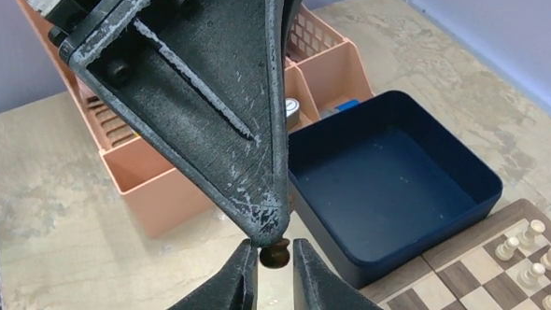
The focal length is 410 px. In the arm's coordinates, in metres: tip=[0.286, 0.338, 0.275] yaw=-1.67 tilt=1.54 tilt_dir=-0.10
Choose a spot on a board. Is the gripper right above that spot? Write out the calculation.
Board: at (457, 282)
Spot straight below the gripper: (275, 245)
Gap right in the image ≈ 0.158 m
Gap up in the image ≈ 0.093 m, after correcting for the viewing angle (in raw pixels, the point is below the landing spot)
Image right, in the arm's axes = (cos(yaw), sin(yaw)) = (cos(-1.67), sin(-1.67)) = (-0.099, -0.995)
Image up, in the arm's axes = (-sin(yaw), cos(yaw)) = (0.995, -0.099)
Move = gap right * image right + gap up * image up = 0.158 * (-0.099, -0.995) + 0.093 * (0.995, -0.099) = (0.077, -0.166) m
Goal = tip + move = (0.286, 0.338) + (0.077, -0.166) = (0.363, 0.172) m
Length of the move = sqrt(0.077^2 + (-0.166)^2) = 0.183 m
Lined up (within 0.02 m)? 0.183 >= 0.02, so no
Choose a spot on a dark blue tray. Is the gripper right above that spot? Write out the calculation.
Dark blue tray: at (394, 186)
Spot straight below the gripper: (275, 245)
Gap right in the image ≈ 0.123 m
Gap up in the image ≈ 0.227 m
Image right, in the arm's axes = (cos(yaw), sin(yaw)) = (cos(-1.67), sin(-1.67)) = (-0.099, -0.995)
Image up, in the arm's axes = (-sin(yaw), cos(yaw)) = (0.995, -0.099)
Move = gap right * image right + gap up * image up = 0.123 * (-0.099, -0.995) + 0.227 * (0.995, -0.099) = (0.214, -0.145) m
Goal = tip + move = (0.286, 0.338) + (0.214, -0.145) = (0.500, 0.193) m
Length of the move = sqrt(0.214^2 + (-0.145)^2) = 0.258 m
Lined up (within 0.02 m)? 0.258 >= 0.02, so no
